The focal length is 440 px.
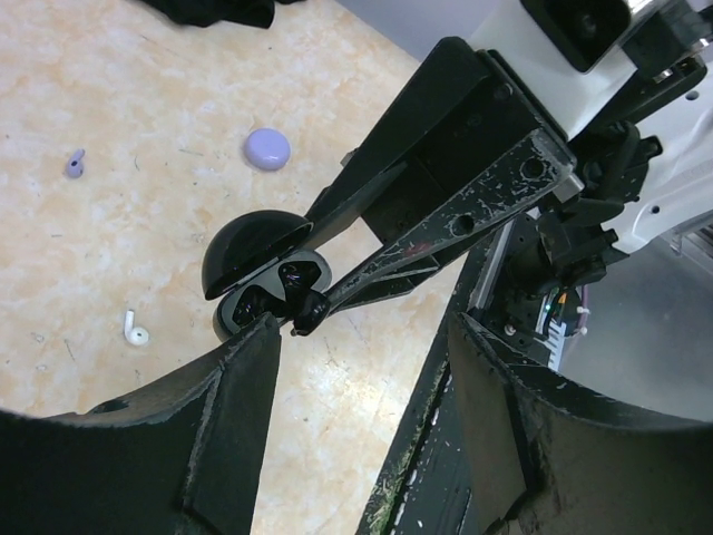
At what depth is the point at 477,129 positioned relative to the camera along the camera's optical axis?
0.578ft

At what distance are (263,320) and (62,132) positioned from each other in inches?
16.14

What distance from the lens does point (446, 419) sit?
44.8cm

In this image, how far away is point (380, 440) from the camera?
41.6 centimetres

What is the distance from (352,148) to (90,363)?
368 millimetres

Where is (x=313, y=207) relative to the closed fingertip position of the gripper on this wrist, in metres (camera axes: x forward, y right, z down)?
(0.026, -0.020, -0.043)

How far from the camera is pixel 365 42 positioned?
0.643 metres

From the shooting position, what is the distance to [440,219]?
0.170 metres

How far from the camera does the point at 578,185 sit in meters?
0.169

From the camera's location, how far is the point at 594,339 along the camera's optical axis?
22.52 inches

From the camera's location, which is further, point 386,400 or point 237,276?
point 386,400

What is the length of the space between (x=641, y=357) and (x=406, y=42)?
574 mm

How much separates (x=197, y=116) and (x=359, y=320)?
288 millimetres

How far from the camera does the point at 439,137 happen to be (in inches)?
7.36

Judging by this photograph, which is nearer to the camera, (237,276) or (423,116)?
(237,276)

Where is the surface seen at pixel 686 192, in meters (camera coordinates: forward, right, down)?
(0.373, 0.282, -0.066)

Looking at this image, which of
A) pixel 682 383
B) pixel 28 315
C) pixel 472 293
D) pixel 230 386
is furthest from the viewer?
pixel 682 383

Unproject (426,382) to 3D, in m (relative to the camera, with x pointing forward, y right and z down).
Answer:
(0.460, 0.067, 0.121)

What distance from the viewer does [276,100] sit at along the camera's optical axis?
1.752 ft

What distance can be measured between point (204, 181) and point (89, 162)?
10.6 centimetres

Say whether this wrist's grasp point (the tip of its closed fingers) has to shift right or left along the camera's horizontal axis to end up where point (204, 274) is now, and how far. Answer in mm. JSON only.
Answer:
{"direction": "left", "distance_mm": 55}

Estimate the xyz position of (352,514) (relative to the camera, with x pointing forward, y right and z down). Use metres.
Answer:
(0.380, -0.008, 0.217)

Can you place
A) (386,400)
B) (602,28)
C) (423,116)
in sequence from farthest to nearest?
1. (386,400)
2. (423,116)
3. (602,28)

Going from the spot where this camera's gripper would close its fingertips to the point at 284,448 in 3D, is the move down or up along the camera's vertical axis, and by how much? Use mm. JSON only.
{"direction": "down", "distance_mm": 139}

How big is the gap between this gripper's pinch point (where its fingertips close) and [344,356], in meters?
0.295

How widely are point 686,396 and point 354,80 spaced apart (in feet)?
2.074

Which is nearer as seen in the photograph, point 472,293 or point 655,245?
point 472,293
